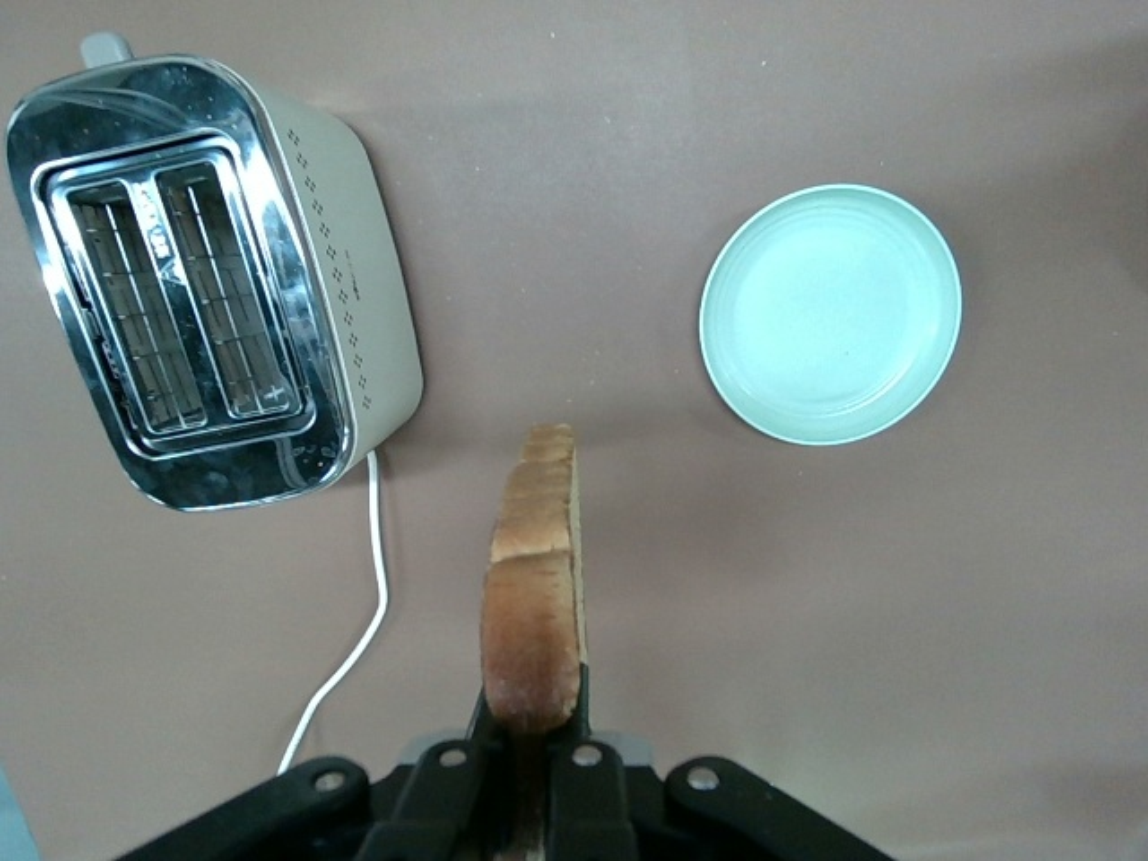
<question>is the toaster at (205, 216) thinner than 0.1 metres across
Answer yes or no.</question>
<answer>No.</answer>
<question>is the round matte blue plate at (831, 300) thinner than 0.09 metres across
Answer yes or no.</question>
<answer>No.</answer>
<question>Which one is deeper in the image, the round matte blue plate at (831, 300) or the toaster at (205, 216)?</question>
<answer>The round matte blue plate.</answer>
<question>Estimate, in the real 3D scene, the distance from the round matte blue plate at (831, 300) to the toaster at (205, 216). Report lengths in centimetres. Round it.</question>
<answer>Roughly 44 centimetres.</answer>
